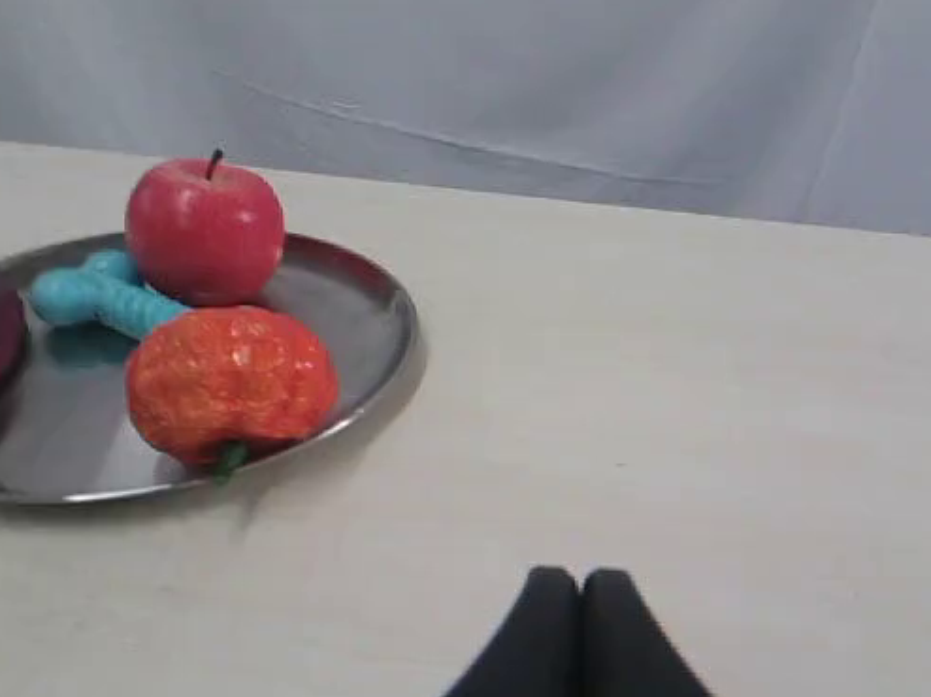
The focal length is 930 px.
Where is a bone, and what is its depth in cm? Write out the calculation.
Pixel: (104, 298)
Edge pixels: (34, 280), (187, 306)
Apparent span = sqrt((187 - 34)^2 + (306 - 280)^2) = 155 px
Actual span ≈ 7.8 cm
Distance = focal length * actual span / apparent span = 930 * 7.8 / 155 = 46.8 cm
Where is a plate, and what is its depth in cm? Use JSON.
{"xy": [362, 309], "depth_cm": 52.1}
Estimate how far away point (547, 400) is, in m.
0.468
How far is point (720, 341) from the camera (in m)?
0.522
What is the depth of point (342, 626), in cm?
34.1
